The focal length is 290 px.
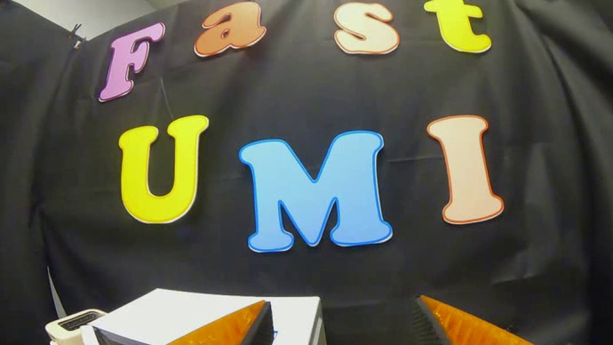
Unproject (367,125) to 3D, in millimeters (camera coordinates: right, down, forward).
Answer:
(143, -127, 659)

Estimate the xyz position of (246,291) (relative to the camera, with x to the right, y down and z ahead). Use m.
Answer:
(-0.155, 0.327, 0.635)

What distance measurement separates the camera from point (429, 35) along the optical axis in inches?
26.64

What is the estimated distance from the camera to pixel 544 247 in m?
0.51

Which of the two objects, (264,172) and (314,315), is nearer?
(314,315)

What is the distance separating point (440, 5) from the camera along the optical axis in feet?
2.25

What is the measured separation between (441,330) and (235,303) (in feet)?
1.66

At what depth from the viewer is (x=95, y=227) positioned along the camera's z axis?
691mm

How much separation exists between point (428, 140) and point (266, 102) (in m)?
0.41

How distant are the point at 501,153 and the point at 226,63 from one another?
77.9cm

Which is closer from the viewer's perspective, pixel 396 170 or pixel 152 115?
pixel 396 170

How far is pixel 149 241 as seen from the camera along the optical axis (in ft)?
2.20

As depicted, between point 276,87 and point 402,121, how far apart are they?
12.84 inches

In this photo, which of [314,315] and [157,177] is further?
[157,177]

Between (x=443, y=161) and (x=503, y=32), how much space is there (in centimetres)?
56.4

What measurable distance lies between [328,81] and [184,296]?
0.67 m

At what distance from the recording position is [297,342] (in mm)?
347

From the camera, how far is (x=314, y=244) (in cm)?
63.3

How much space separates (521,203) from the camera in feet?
1.83

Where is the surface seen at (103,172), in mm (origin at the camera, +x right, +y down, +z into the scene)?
(-633, -7, 713)

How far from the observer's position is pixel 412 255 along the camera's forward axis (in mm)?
596
